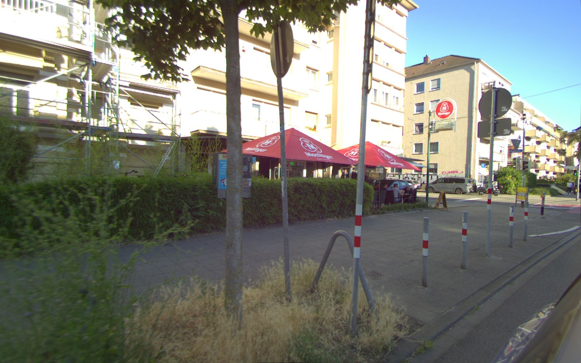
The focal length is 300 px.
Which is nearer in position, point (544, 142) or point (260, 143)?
point (260, 143)

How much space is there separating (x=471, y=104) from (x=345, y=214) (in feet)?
117

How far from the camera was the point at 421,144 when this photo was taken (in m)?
42.4

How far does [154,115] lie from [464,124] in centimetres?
3803

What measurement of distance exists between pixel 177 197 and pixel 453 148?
4037cm

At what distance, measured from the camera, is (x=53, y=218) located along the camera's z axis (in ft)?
16.6

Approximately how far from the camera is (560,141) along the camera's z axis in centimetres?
6362

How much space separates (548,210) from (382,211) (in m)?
11.5

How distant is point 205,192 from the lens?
266 inches

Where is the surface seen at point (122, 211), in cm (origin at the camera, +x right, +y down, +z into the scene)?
(-311, 62, 570)

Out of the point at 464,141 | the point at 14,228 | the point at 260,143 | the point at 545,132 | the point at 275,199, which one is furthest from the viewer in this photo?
the point at 545,132

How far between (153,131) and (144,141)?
585 mm

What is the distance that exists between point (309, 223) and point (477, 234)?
175 inches

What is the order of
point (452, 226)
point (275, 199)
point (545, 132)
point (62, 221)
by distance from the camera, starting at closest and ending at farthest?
point (62, 221) → point (275, 199) → point (452, 226) → point (545, 132)

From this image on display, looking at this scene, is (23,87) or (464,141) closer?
(23,87)

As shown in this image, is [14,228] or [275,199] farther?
[275,199]

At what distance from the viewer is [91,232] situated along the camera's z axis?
215 inches

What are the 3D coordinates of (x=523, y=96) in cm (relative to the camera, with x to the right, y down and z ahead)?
(4101, -1357, 5196)

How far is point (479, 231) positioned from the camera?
844 cm

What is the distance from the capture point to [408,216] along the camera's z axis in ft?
36.1

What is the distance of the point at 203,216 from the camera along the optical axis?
21.9 ft

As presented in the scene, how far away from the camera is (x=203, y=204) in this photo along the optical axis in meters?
6.65

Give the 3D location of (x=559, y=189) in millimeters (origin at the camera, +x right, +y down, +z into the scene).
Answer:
(31996, 1284, 35190)
